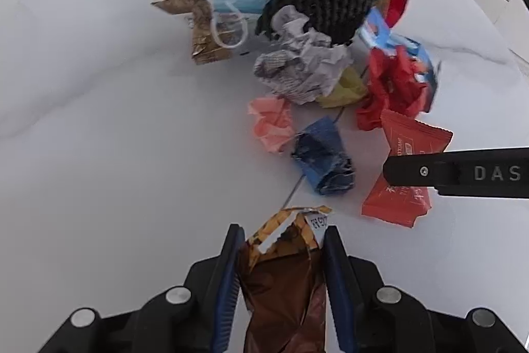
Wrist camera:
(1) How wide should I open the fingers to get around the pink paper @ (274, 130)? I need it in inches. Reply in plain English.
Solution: roughly 1.0 inches
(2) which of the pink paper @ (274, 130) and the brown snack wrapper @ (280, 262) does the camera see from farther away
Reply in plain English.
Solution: Looks like the pink paper.
